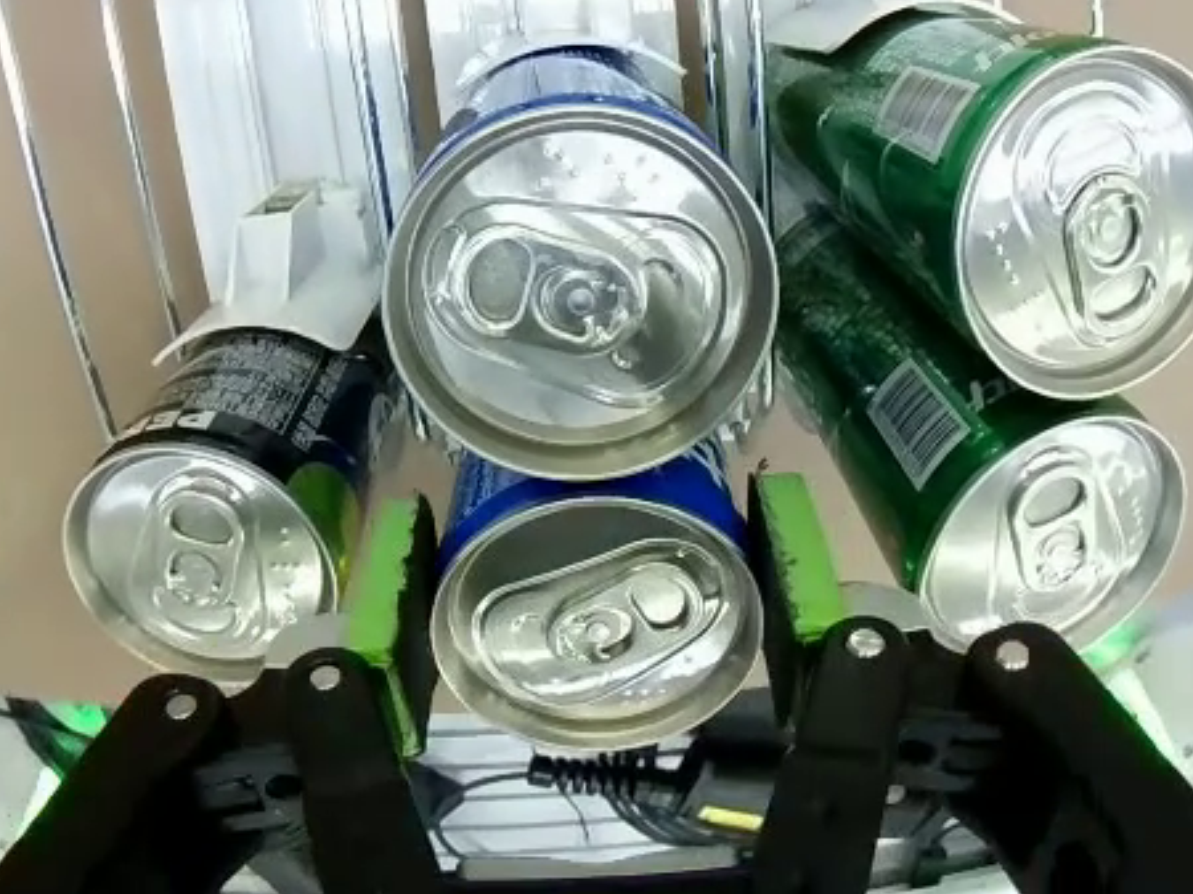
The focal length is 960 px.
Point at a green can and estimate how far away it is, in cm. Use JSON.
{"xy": [1011, 502], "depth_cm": 13.7}
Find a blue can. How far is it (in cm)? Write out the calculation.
Pixel: (581, 277)
Endpoints: (408, 383), (724, 165)
Size in the image = sqrt((724 - 408)^2 + (383 - 165)^2) = 384 px
Real size: about 5.4 cm
Distance = focal length * real size / size in the image = 960 * 5.4 / 384 = 13.5 cm
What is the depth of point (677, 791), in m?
0.489
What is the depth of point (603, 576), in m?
0.134
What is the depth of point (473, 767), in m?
0.537
